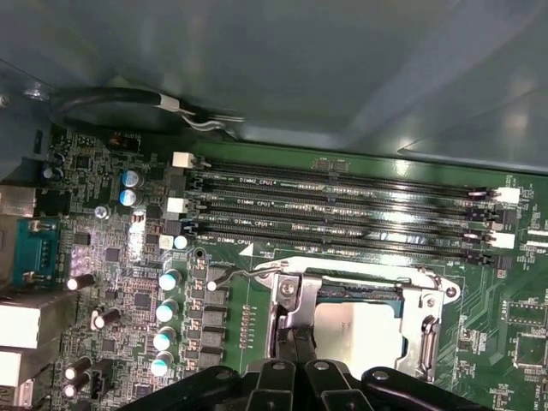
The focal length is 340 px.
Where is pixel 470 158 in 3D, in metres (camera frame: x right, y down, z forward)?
(0.093, -0.024, 0.159)

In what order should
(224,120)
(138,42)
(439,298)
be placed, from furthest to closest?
(439,298)
(224,120)
(138,42)

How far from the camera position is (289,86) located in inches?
3.93

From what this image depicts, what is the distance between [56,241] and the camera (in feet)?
0.545

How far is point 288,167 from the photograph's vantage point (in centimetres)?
16.6

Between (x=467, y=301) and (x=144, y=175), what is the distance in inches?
6.84

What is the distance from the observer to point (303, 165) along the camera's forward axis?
16.7cm

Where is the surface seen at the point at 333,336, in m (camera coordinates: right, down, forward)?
(0.029, 0.060, 0.161)

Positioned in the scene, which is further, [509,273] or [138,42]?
[509,273]

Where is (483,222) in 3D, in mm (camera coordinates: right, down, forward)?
(101, 6, 161)

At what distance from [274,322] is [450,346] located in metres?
0.091

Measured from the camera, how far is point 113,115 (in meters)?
0.139

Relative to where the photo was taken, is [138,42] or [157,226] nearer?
[138,42]

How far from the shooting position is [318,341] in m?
0.162

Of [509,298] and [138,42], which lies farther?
[509,298]

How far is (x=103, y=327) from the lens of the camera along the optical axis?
0.167 meters

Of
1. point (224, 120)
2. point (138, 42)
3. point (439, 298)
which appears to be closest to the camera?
point (138, 42)

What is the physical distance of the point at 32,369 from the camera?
0.148m

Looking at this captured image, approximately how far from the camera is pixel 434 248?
167mm

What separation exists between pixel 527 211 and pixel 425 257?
58 mm

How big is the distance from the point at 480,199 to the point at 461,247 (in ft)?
0.081

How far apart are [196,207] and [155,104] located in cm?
5.3

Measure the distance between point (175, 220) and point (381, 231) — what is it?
9.8 cm
